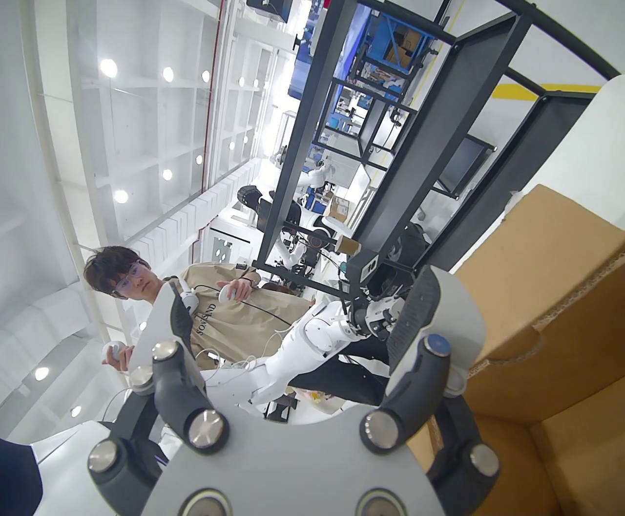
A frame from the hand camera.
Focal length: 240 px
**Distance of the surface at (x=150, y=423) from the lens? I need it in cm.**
7 cm

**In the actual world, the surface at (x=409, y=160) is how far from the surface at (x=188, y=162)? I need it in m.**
5.37 m

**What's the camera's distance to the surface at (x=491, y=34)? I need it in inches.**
17 in

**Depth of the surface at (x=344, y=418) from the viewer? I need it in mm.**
62 mm

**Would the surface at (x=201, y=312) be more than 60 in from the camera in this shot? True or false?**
false

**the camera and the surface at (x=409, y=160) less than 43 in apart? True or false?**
true

